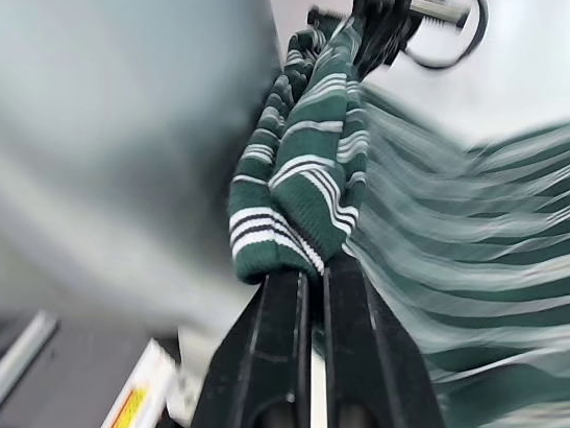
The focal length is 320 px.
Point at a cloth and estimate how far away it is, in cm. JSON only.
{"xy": [298, 182], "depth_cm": 8.8}
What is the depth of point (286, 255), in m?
0.076
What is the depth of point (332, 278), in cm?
7.3
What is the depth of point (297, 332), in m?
0.063
